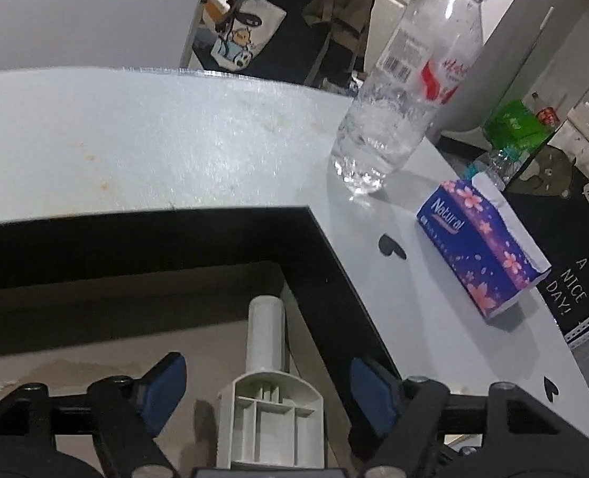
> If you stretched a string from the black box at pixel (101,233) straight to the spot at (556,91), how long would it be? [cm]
198.6 centimeters.
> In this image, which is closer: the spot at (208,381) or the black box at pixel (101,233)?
The black box at pixel (101,233).
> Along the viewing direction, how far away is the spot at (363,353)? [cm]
16.4 centimeters.
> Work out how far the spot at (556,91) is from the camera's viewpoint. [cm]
145.9 centimeters.
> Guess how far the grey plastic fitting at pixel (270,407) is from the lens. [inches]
6.4 inches.
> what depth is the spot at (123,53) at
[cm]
88.6 centimeters.
